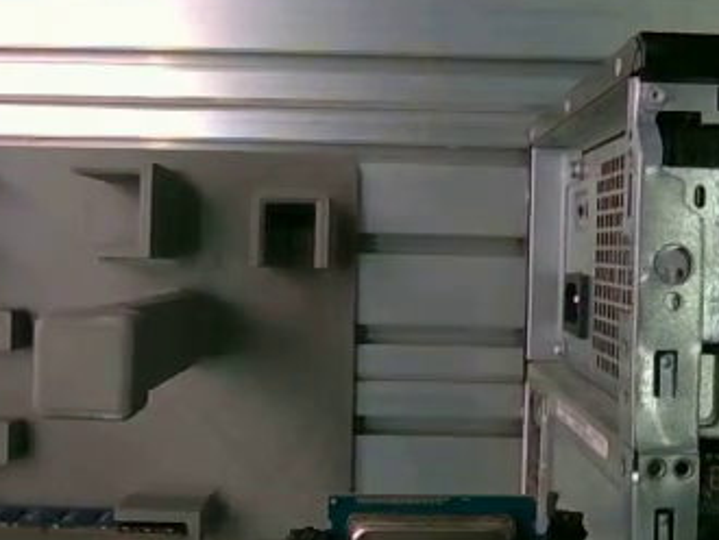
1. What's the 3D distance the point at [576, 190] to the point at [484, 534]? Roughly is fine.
219 mm
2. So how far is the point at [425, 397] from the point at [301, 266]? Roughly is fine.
79 mm
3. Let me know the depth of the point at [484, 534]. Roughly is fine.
154 mm
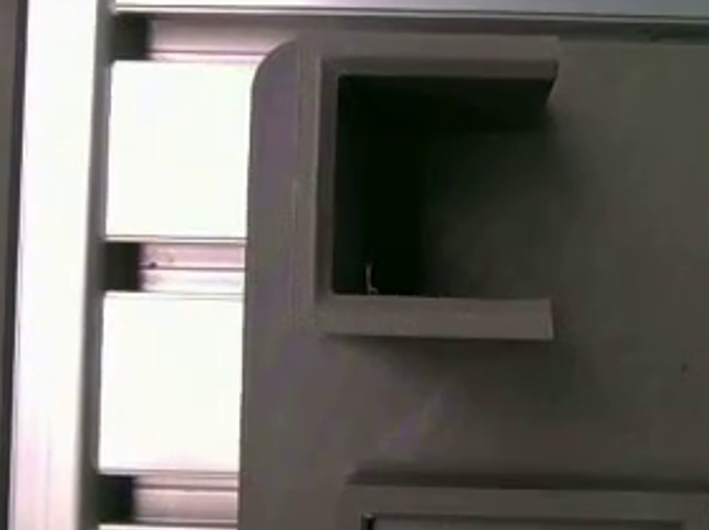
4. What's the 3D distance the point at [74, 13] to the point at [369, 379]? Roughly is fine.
82 mm
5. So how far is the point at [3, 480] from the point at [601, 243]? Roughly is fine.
111 mm
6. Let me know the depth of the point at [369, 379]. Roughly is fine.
165 mm
